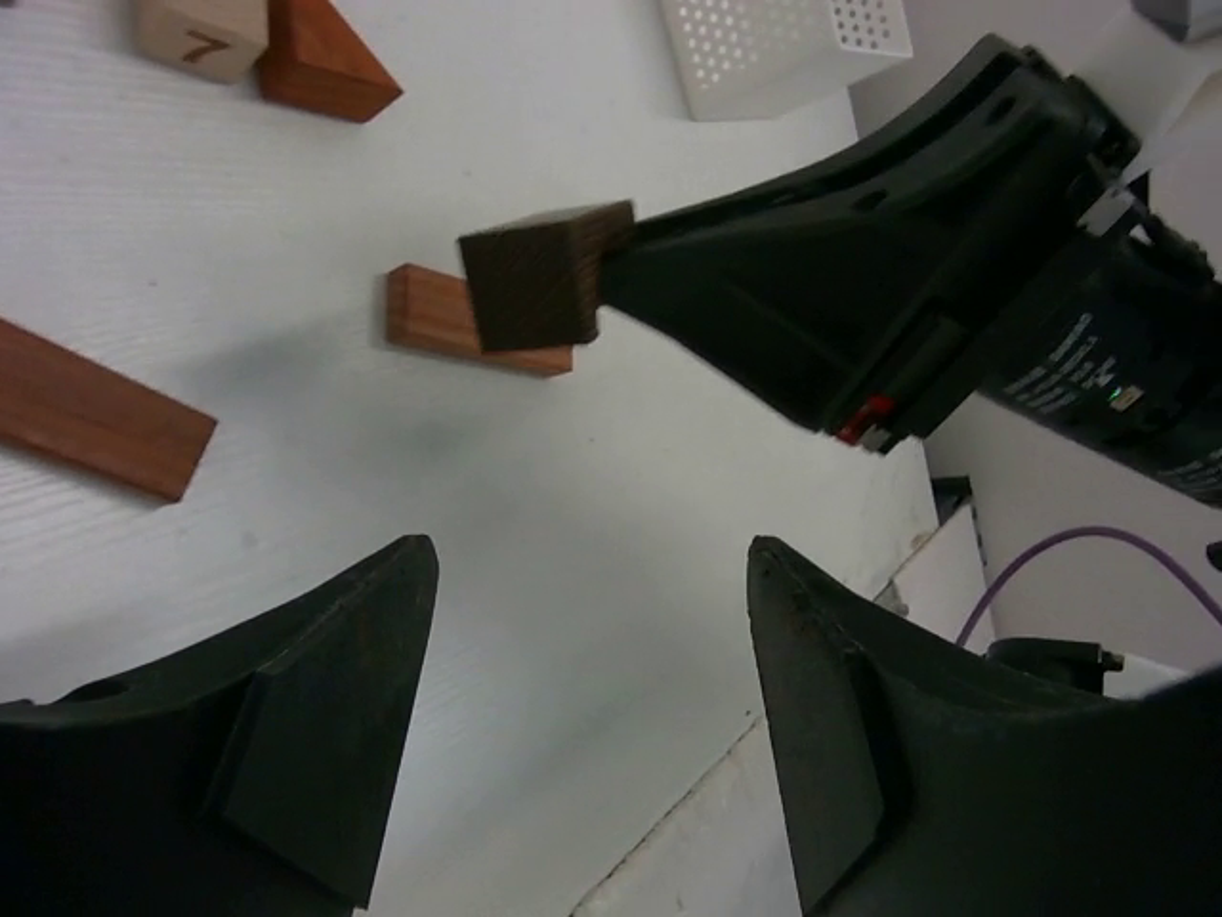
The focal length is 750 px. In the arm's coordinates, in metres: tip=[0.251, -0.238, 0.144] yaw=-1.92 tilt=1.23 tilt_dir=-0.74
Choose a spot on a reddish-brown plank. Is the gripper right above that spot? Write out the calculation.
Reddish-brown plank: at (73, 411)
Spot straight below the gripper: (272, 572)
Error right in the picture ≈ -0.064 m
Error up in the picture ≈ 0.043 m
Picture right, in the arm's axes = (cos(yaw), sin(yaw)) = (cos(-1.92), sin(-1.92)) = (-0.342, -0.940)
Picture up, in the arm's axes = (-sin(yaw), cos(yaw)) = (0.940, -0.342)
Move = error right × picture right + error up × picture up = -0.064 × (-0.342, -0.940) + 0.043 × (0.940, -0.342) = (0.062, 0.045) m
New position = tip + move = (0.251, -0.238) + (0.062, 0.045) = (0.313, -0.193) m
Length of the move = √(0.062² + 0.045²) = 0.077 m
Lined up (within 0.02 m)? 0.077 ≥ 0.02, so no
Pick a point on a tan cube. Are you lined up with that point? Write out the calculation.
Tan cube: at (214, 39)
Spot straight below the gripper: (272, 572)
Error right in the picture ≈ -0.043 m
Error up in the picture ≈ 0.164 m
Picture right, in the arm's axes = (cos(yaw), sin(yaw)) = (cos(-1.92), sin(-1.92)) = (-0.342, -0.940)
Picture up, in the arm's axes = (-sin(yaw), cos(yaw)) = (0.940, -0.342)
Move = error right × picture right + error up × picture up = -0.043 × (-0.342, -0.940) + 0.164 × (0.940, -0.342) = (0.169, -0.016) m
New position = tip + move = (0.251, -0.238) + (0.169, -0.016) = (0.420, -0.254) m
Length of the move = √(0.169² + (-0.016)²) = 0.170 m
Lined up (within 0.02 m)? 0.170 ≥ 0.02, so no
